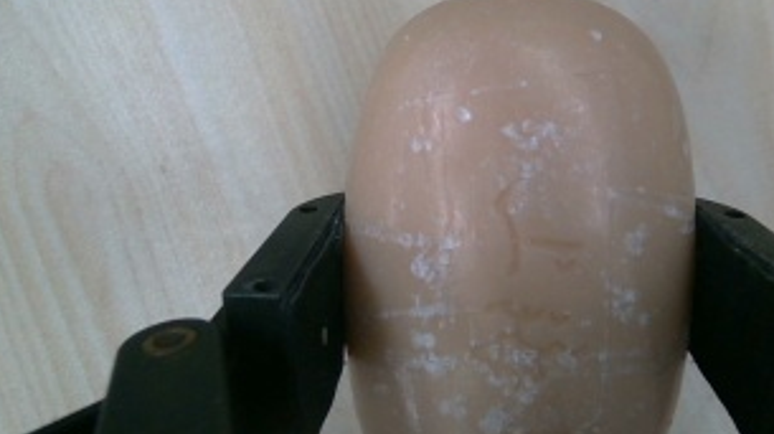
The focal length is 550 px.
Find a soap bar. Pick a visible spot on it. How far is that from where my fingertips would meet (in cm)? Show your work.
Where the fingertips would meet: pixel (502, 222), depth ≈ 11.2 cm
Soap bar: pixel (521, 217), depth ≈ 7.3 cm
Forward = object depth − fingertip depth = 7.3 − 11.2 = -3.9 cm
Right of the fingertips ≈ -0.1 cm
Down from the fingertips ≈ -0.3 cm
Straight-line distance = √(forward² + right² + down²) = √((-3.9)² + (-0.1)² + (-0.3)²) = 3.9 cm
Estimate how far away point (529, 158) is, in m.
0.07
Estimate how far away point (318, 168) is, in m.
0.14
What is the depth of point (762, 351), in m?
0.07
